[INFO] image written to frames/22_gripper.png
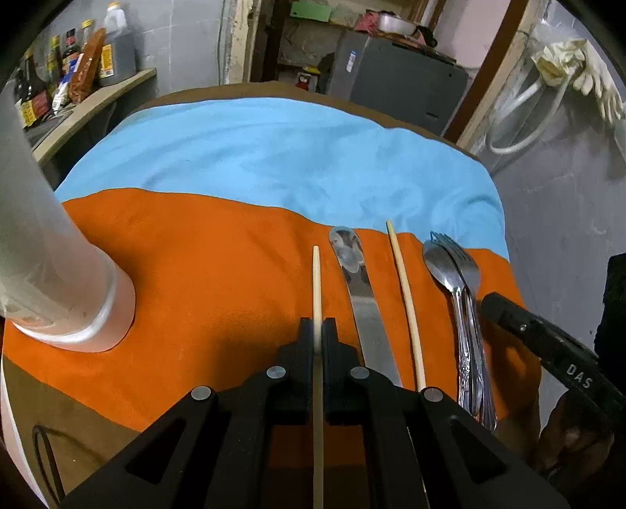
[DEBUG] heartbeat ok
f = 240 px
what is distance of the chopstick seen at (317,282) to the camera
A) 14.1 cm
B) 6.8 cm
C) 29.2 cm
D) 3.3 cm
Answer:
A
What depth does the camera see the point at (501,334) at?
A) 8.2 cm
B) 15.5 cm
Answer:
B
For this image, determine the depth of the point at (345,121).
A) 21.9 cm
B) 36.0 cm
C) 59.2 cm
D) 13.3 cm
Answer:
A
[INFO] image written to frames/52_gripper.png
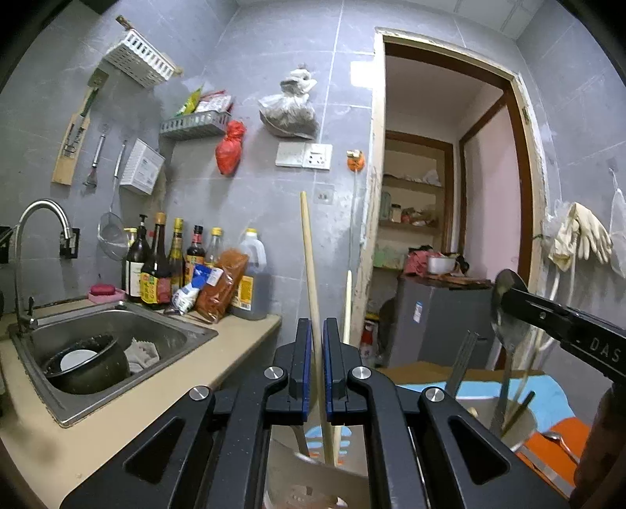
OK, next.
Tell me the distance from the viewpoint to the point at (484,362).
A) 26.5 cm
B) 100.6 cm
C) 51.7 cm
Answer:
B
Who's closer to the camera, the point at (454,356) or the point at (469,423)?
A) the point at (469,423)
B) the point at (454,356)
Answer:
A
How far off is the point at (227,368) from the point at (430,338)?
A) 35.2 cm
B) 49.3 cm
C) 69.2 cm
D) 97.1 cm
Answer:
D
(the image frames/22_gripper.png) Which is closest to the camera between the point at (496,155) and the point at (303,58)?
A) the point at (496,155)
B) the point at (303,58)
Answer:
A
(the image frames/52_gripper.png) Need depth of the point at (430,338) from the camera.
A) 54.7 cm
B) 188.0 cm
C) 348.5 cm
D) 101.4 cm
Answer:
D
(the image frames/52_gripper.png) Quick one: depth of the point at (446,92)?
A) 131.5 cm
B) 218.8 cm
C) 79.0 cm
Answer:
A
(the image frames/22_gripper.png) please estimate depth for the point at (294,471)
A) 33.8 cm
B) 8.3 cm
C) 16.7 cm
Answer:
B
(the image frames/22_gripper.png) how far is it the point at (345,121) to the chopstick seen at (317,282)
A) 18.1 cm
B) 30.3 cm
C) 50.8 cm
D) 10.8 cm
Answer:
A
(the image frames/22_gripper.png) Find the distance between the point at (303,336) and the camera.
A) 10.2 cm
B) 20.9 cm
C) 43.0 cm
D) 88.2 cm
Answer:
A
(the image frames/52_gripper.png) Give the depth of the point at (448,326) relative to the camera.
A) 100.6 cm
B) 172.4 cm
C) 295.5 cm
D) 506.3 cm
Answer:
A
